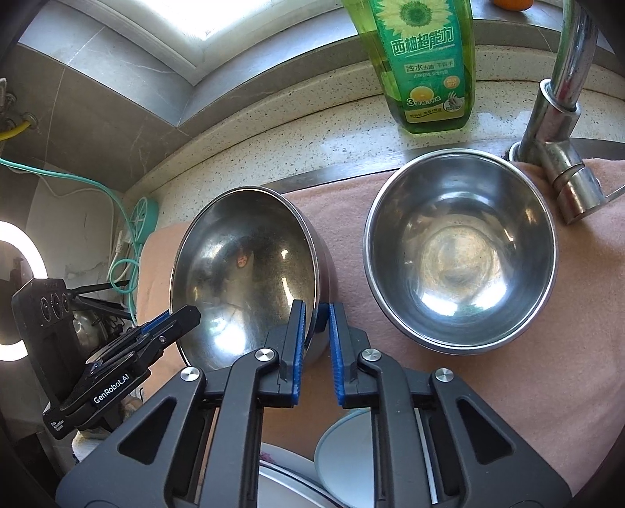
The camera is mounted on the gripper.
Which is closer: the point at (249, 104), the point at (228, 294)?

the point at (228, 294)

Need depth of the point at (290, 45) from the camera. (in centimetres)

21.7cm

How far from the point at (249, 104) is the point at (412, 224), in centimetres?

26.6cm

